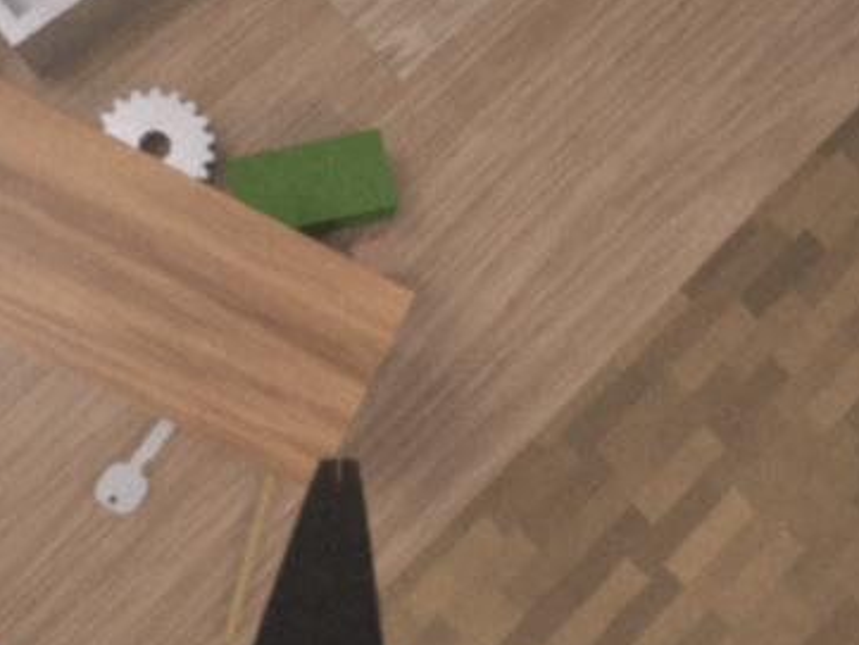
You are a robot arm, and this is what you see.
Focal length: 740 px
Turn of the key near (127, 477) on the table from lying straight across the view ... 56°
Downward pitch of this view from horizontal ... 77°
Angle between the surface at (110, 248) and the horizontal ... 0°
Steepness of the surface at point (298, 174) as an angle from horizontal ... 0°
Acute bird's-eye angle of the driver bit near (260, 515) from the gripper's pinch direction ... 77°
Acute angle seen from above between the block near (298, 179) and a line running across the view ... 15°
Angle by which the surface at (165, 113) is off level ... 1°
